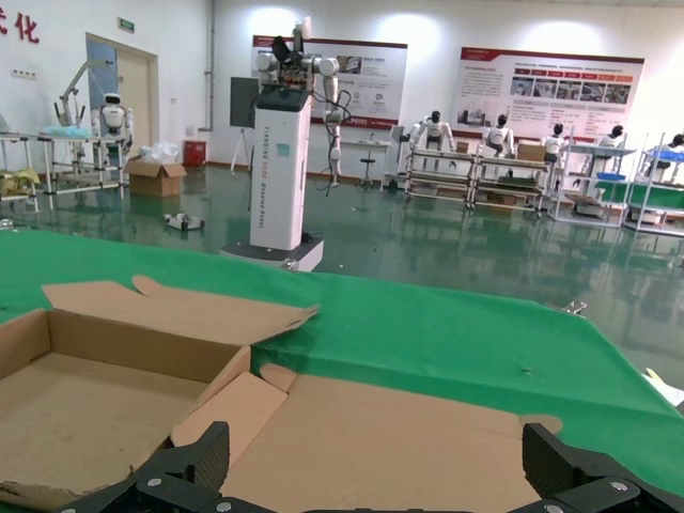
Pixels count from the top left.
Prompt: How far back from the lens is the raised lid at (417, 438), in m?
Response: 0.379 m

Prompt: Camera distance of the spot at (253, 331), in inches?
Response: 19.9 in

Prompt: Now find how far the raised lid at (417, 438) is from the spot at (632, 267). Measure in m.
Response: 4.464 m

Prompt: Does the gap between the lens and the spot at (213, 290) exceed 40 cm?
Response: yes

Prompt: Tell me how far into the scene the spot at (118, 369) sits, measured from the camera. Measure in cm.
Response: 46.1 cm

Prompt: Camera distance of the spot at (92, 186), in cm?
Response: 509.7 cm

